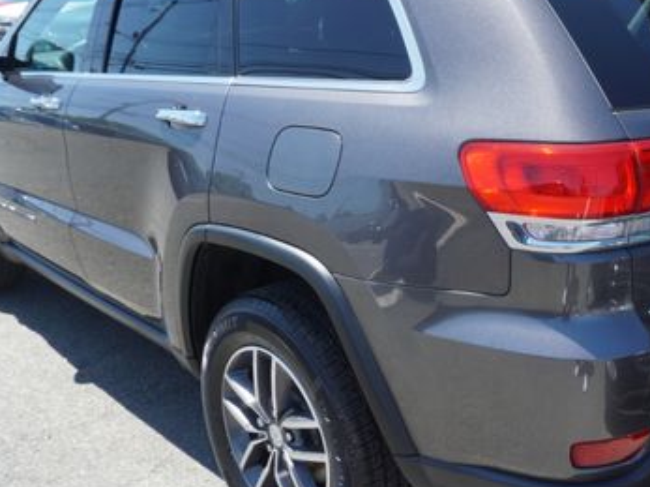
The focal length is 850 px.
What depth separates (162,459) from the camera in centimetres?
321

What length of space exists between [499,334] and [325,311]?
0.65 m

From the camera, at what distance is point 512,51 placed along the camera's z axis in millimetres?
1848

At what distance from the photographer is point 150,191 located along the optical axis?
2.87 metres

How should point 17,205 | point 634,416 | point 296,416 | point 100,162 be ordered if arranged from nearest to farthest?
point 634,416 < point 296,416 < point 100,162 < point 17,205

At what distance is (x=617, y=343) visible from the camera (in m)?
1.74

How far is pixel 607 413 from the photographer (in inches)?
69.2

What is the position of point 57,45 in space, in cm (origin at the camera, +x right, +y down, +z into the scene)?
(-114, -85, 376)

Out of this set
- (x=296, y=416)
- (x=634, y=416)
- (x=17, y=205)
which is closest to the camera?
(x=634, y=416)

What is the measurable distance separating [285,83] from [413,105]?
0.51m

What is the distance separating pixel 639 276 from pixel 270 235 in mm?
983

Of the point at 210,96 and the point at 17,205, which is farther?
the point at 17,205

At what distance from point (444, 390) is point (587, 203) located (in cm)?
55

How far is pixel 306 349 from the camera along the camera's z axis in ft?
7.44

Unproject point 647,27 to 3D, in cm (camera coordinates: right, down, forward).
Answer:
(78, -52, 199)

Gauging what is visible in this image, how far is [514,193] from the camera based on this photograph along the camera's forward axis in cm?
177

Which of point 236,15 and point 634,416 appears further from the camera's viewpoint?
point 236,15

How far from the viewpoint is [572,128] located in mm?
1747

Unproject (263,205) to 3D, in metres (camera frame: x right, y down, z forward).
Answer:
(-0.16, -0.10, 2.30)

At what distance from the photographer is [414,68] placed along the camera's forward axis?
2011 millimetres

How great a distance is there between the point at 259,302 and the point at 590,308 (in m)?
1.01

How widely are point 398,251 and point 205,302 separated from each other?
3.39ft

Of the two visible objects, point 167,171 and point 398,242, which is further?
point 167,171
